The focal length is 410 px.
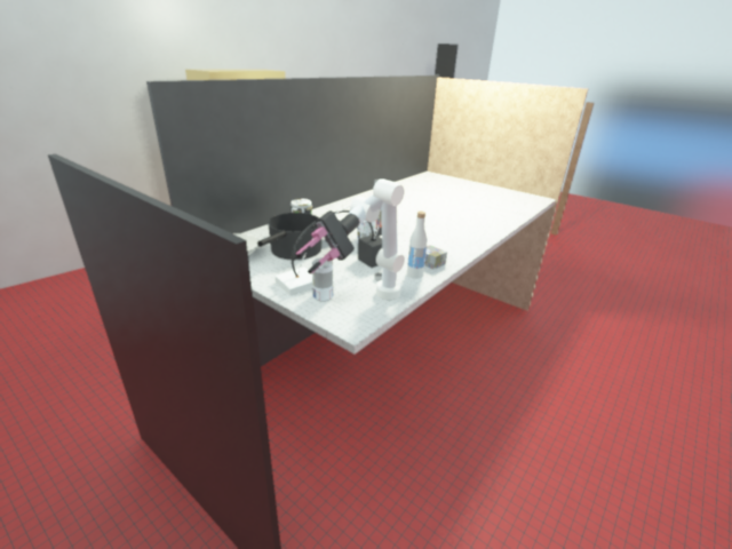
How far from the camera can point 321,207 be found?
2.013 meters

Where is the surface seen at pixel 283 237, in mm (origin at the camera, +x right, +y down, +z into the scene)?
(-290, -130, 1426)

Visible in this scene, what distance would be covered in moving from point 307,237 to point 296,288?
258 mm

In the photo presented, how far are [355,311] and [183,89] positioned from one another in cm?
91.3

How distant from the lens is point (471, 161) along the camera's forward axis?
2497 millimetres

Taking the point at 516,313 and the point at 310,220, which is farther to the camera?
the point at 516,313

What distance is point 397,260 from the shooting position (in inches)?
47.93

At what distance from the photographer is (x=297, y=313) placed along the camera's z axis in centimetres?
119.2

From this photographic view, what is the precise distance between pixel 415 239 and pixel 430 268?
178 mm

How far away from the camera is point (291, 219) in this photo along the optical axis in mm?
1616

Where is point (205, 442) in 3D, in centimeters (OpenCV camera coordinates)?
(-44.5, 46.4, 112.9)

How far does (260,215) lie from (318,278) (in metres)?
0.664

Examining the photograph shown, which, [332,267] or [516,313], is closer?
[332,267]

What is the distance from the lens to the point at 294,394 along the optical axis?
190.6 cm

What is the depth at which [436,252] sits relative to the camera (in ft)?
4.850

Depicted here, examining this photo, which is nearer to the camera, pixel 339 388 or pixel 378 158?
pixel 339 388

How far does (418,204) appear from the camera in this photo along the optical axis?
211.3 cm

